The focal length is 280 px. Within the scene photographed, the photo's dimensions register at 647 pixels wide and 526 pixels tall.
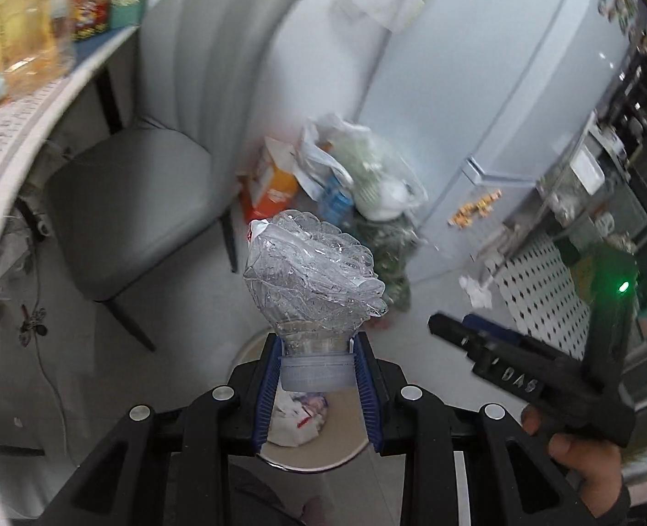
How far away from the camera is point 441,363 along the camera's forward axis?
0.95 m

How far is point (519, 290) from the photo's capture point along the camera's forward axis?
1280 millimetres

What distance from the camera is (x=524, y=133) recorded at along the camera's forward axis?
484mm

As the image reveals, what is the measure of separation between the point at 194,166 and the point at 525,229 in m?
1.41

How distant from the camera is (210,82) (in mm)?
470

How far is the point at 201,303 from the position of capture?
82.9cm

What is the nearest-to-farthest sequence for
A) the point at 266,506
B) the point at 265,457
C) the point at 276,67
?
the point at 266,506 → the point at 265,457 → the point at 276,67

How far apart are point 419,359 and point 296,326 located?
951 millimetres

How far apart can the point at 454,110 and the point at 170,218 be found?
69.9 centimetres

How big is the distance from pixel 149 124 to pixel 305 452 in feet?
2.82

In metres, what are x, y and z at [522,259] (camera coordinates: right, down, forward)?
(1.250, -0.032, 1.452)

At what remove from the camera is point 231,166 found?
0.48 meters

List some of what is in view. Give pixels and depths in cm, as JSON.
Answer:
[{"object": "crushed bottle", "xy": [313, 270], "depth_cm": 13.1}]

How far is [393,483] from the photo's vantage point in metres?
0.69

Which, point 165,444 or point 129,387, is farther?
point 129,387

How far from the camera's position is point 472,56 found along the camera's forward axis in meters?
0.47

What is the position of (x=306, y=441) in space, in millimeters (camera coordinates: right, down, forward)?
(-33, 384, 520)
